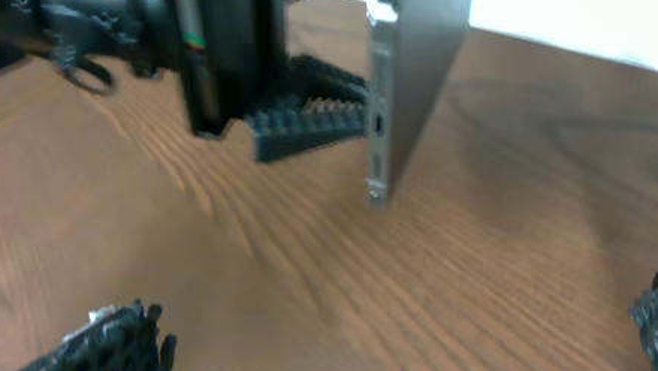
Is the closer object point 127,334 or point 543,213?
point 127,334

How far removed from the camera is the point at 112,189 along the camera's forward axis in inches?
22.23

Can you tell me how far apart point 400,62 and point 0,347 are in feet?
1.54

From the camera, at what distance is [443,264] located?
0.35 meters

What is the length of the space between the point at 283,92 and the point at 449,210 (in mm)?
200

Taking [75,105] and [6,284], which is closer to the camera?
[6,284]

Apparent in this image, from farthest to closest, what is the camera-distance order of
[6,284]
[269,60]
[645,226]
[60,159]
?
[60,159] → [6,284] → [645,226] → [269,60]

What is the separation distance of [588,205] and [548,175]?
1.60 inches

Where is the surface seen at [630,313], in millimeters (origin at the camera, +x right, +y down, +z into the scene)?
(184, 78, 281)

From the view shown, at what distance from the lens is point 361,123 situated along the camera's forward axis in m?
0.22

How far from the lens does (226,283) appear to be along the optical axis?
0.41 m

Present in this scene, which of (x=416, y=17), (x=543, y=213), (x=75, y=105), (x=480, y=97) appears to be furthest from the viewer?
(x=75, y=105)

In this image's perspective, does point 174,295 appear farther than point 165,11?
Yes

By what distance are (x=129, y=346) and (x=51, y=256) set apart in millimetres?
488

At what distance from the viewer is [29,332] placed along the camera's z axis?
45.8cm

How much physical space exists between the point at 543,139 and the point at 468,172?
0.230 ft

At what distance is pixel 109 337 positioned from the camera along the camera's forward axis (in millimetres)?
89

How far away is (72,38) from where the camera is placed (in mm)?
192

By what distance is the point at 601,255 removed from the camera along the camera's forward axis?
1.022 feet

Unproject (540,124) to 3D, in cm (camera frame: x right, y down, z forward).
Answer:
(18.6, -5.3, 40.5)

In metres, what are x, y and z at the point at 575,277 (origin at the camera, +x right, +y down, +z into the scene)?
(0.163, 0.061, 0.309)

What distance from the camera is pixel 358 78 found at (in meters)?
0.23

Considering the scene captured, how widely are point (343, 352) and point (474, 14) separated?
38.8 cm
